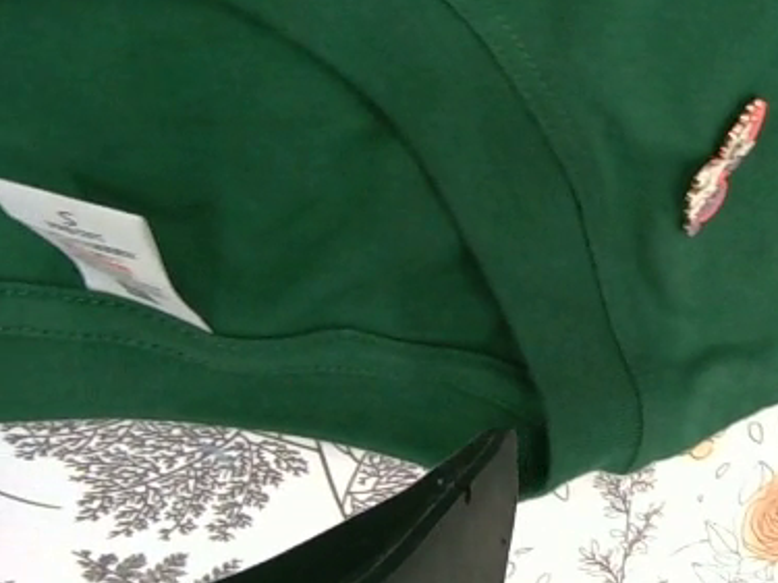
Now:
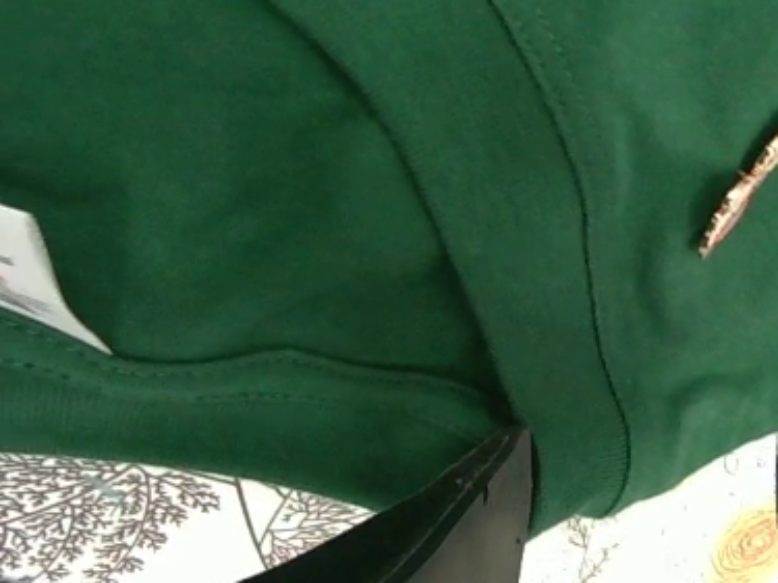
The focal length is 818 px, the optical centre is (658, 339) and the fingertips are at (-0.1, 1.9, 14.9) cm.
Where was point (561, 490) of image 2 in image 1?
[578, 445]
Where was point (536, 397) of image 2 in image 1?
[551, 364]
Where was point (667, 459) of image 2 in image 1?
[681, 420]
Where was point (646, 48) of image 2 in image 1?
[607, 58]
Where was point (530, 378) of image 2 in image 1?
[544, 348]
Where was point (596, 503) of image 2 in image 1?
[614, 458]
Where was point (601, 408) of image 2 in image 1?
[613, 374]
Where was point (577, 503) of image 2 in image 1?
[596, 457]
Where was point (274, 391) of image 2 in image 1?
[339, 364]
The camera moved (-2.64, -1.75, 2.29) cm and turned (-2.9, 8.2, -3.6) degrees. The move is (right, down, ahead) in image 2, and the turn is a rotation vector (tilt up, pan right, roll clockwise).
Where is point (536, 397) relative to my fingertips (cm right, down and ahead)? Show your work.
Same point in image 1: (551, 364)
Lens distortion: small
With the camera's turn undone = (551, 364) rotated by (2.9, -8.2, 3.6) degrees = (429, 312)
Disparity in x = 429 − 536 = -107 px
Pixels from centre = 429 − 658 = -229 px
Depth = (focal length × move right − pixels from centre × move ahead) ÷ disparity = (818 × (-2.64) − (-229) × 2.29) ÷ (-107) = (-2159.52 − (-524.41)) ÷ (-107) = -1635.11 ÷ (-107) = 15.3 cm
Right of the camera = (x − centre x) × depth ÷ focal length = (536 − 658) × 15.3 ÷ 818 = -2.3 cm
Down from the camera = (y − centre y) × depth ÷ focal length = (397 − 339) × 15.3 ÷ 818 = 1.1 cm
Offset = (right, down, depth) − fingertips = (-2.3, 1.1, 15.3) − (-0.1, 1.9, 14.9) = (-2.2, -0.8, 0.4) cm
Would closing now pinch that exact spot? maybe
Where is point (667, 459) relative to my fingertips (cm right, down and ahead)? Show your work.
Same point in image 1: (681, 420)
Lens distortion: small
With the camera's turn undone = (681, 420) rotated by (2.9, -8.2, 3.6) degrees = (560, 376)
Disparity in x = 560 − 667 = -107 px
Pixels from centre = 560 − 658 = -98 px
Depth = (focal length × move right − pixels from centre × move ahead) ÷ disparity = (818 × (-2.64) − (-98) × 2.29) ÷ (-107) = (-2159.52 − (-224.42)) ÷ (-107) = -1935.1 ÷ (-107) = 18.1 cm
Right of the camera = (x − centre x) × depth ÷ focal length = (667 − 658) × 18.1 ÷ 818 = 0.2 cm
Down from the camera = (y − centre y) × depth ÷ focal length = (459 − 339) × 18.1 ÷ 818 = 2.7 cm
Offset = (right, down, depth) − fingertips = (0.2, 2.7, 18.1) − (-0.1, 1.9, 14.9) = (0.3, 0.8, 3.2) cm
Would closing now pinch that exact spot? no
